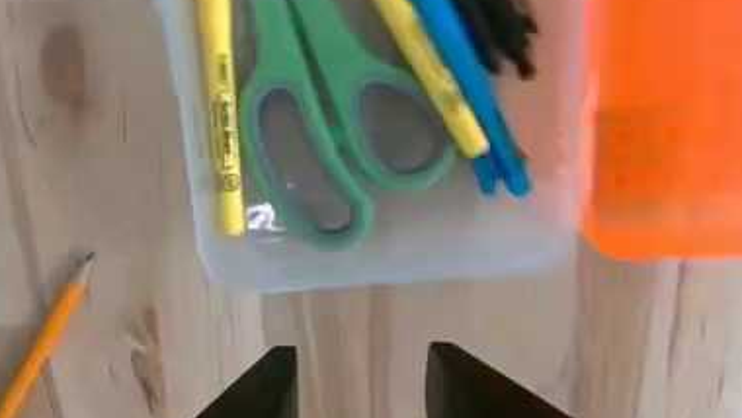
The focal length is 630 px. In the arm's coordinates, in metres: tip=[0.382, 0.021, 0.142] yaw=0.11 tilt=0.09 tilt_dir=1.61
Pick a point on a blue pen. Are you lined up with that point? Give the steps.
Blue pen: pixel (455, 43)
Going straight down, the gripper lands at: (327, 215)
Offset right in the picture ≈ 0.043 m
Offset up in the picture ≈ 0.061 m
Picture right, in the arm's axes = (cos(yaw), sin(yaw)) = (cos(0.11), sin(0.11)) = (0.994, 0.110)
Picture up, in the arm's axes = (-sin(yaw), cos(yaw)) = (-0.110, 0.994)
Move = offset right * picture right + offset up * picture up = 0.043 * (0.994, 0.110) + 0.061 * (-0.110, 0.994) = (0.036, 0.065) m
New position = tip + move = (0.382, 0.021) + (0.036, 0.065) = (0.418, 0.086) m
Length of the move = sqrt(0.036^2 + 0.065^2) = 0.074 m
Lined up (within 0.02 m)? 0.074 >= 0.02, so no
